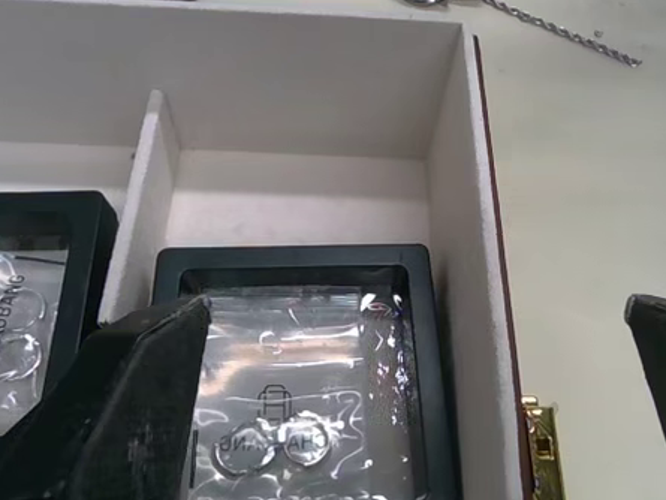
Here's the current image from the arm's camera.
Less than 10 inches between the lens and the spot at pixel 458,276? Format: JSON Answer: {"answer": true}
Looking at this photo, what's the depth of the spot at pixel 439,373? [inches] Format: JSON Answer: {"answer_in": 5}
So how far away from us is the spot at pixel 288,270 in this picture? [inches] Format: JSON Answer: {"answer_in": 6}
Pick the farther one: the spot at pixel 262,401 or the spot at pixel 183,380. Format: JSON Answer: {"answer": "spot at pixel 262,401"}
Can you tell how far the spot at pixel 654,336 is from the camera? [inches] Format: JSON Answer: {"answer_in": 3}
